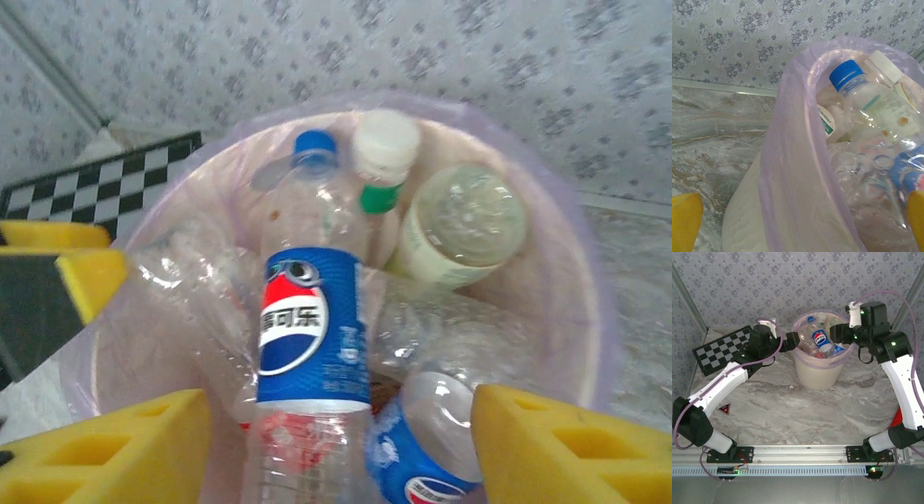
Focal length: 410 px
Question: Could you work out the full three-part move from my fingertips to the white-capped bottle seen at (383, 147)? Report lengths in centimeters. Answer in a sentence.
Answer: The hand-frame displacement from the fingertips to the white-capped bottle seen at (383, 147) is 2.7 centimetres right, 2.4 centimetres up and 17.8 centimetres forward.

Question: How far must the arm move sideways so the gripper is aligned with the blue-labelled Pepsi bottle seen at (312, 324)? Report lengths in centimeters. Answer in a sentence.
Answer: In the left-right direction, the blue-labelled Pepsi bottle seen at (312, 324) is displaced from the claw by 1.3 centimetres left.

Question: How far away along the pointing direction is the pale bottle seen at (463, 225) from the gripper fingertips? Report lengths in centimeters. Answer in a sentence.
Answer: Looking down the gripper's axis, the fingertips are behind the pale bottle seen at (463, 225) by 14.4 centimetres.

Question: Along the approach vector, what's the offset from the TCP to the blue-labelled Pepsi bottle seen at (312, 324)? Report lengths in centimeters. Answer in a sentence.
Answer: Projected onto the approach axis, the distance from the fingertips to the blue-labelled Pepsi bottle seen at (312, 324) comes to 9.2 centimetres.

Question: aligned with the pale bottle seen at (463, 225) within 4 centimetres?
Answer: No

